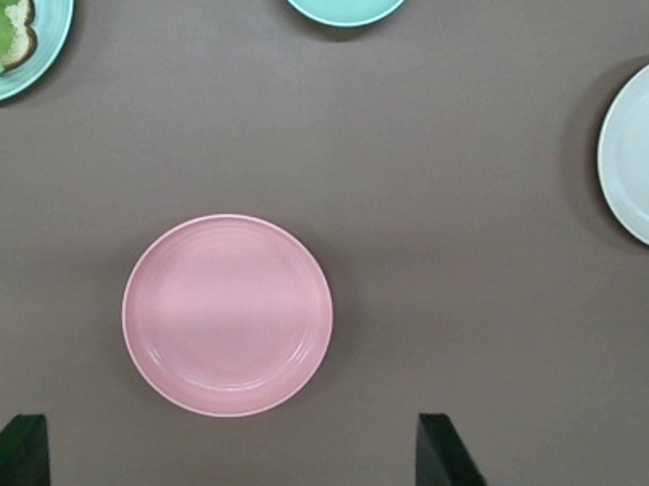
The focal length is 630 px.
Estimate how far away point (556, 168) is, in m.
0.60
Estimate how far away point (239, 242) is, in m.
0.60
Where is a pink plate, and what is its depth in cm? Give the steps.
Pixel: (227, 309)
Edges: (123, 315), (330, 315)
Size in the image = 330 - 123 = 207 px
Real size ~ 19.7 cm
Depth = focal length * real size / size in the image = 630 * 19.7 / 207 = 60.0 cm
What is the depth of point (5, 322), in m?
0.61
